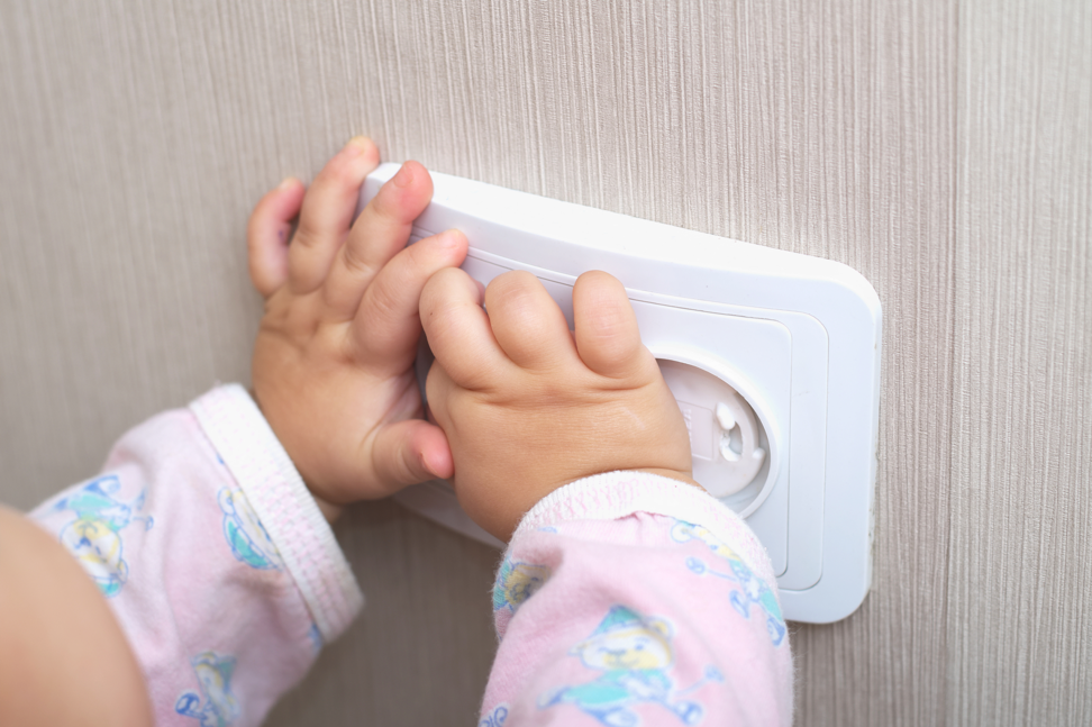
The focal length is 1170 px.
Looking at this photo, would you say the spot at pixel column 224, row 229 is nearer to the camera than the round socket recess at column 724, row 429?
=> No.
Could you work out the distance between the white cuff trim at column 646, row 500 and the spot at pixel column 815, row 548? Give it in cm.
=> 4.6 cm.
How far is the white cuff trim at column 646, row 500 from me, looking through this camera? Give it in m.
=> 0.258 m.
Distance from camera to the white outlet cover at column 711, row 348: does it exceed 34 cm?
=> No.
